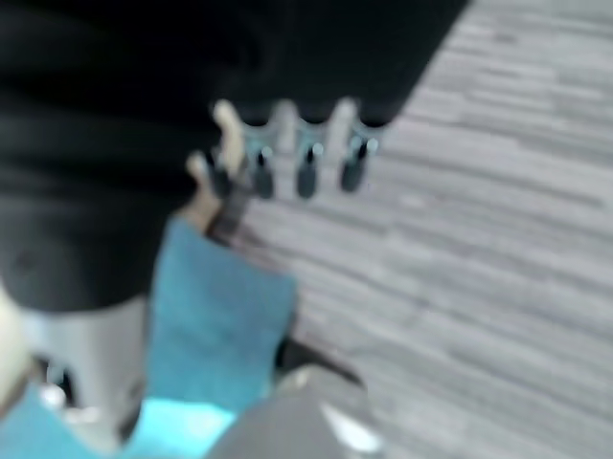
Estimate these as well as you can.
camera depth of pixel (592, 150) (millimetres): 581
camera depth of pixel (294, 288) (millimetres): 611
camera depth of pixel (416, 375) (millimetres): 518
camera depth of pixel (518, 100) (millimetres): 645
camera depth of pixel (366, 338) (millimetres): 553
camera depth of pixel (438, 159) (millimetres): 642
